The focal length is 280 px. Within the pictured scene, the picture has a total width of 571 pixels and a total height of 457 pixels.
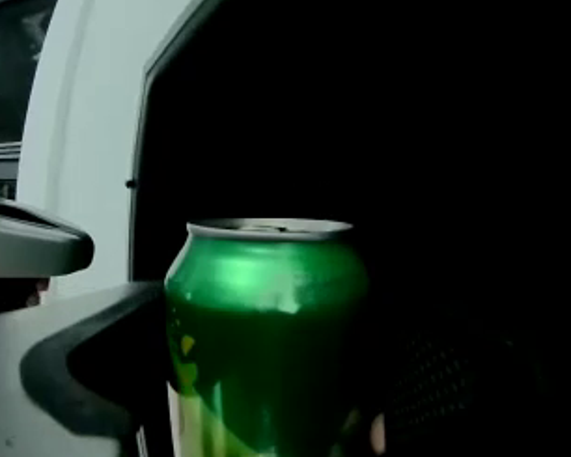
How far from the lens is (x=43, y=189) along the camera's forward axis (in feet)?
1.535

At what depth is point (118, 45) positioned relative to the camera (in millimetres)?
469

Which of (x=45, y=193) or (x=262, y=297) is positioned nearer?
(x=262, y=297)

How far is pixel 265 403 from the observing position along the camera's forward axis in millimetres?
96

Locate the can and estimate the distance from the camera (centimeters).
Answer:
(265, 387), 9.5 centimeters

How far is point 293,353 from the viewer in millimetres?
94

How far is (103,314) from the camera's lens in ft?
0.269

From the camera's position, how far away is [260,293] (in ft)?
0.290

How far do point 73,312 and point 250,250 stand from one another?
6.1 centimetres

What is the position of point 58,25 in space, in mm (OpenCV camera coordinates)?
(-554, -451, 440)

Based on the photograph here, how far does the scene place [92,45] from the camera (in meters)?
0.469

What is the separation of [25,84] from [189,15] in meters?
1.204

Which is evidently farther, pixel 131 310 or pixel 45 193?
pixel 45 193

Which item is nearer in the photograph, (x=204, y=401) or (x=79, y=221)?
(x=204, y=401)

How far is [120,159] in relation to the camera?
1.588 feet

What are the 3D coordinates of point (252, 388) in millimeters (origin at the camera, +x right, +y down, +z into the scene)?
(-10, 55, 95)

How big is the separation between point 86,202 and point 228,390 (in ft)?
1.799

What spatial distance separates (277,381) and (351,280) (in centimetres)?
4.3
